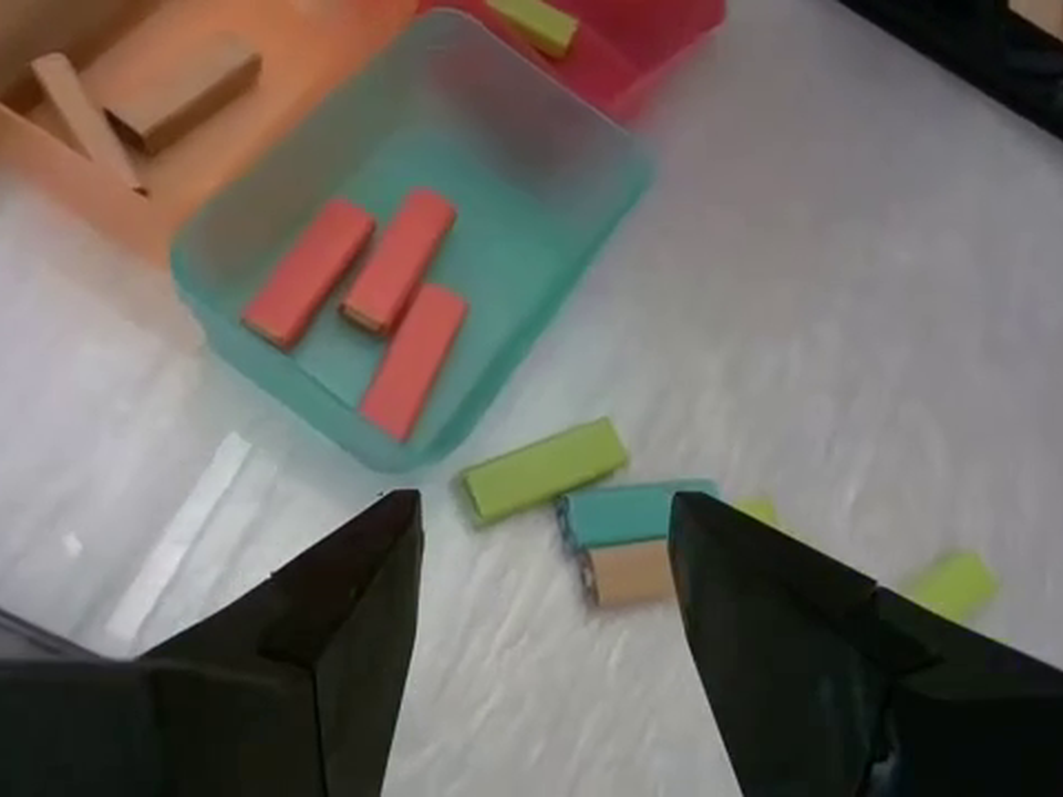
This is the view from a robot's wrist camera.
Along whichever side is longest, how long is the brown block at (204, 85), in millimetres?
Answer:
I'd put the brown block at (204, 85) at 77 mm.
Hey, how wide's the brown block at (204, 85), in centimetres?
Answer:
2.5 cm or so.
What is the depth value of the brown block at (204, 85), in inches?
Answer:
Depth: 13.2 in.
